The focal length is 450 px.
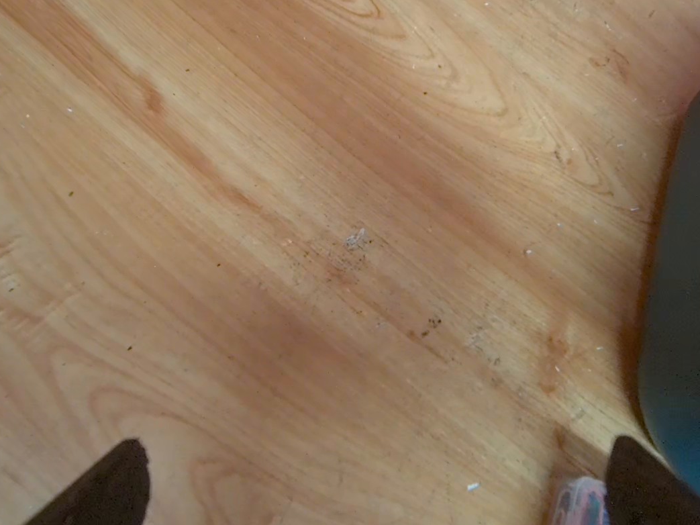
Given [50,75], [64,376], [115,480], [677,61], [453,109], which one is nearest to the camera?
[115,480]

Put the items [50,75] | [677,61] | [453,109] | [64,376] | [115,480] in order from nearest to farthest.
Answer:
[115,480]
[64,376]
[50,75]
[453,109]
[677,61]

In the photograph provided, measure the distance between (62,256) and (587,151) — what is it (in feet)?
0.845

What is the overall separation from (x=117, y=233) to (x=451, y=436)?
0.155 m

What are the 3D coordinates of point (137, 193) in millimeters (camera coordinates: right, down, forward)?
(-87, -28, 191)

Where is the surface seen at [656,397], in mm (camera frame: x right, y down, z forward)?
(128, 52, 187)

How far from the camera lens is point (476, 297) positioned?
20.8 centimetres

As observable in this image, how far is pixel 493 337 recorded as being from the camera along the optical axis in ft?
0.673

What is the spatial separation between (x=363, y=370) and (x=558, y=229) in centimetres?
12.1

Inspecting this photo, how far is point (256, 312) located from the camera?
188 millimetres

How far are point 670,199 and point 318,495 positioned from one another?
8.53 inches

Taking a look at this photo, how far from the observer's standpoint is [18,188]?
183 millimetres

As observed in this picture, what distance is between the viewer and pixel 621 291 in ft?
0.734

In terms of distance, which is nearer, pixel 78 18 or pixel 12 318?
pixel 12 318

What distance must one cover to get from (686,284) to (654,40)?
18.2cm

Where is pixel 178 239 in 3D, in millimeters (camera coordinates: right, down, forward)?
(-69, -10, 190)

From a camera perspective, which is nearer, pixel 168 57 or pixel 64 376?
pixel 64 376

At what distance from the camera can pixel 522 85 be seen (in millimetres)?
245

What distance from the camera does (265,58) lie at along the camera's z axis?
0.217 metres

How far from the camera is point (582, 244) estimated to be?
0.226 m

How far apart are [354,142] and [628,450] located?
0.533ft

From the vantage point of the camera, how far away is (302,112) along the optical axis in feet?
0.702

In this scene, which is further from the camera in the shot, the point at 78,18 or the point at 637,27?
the point at 637,27
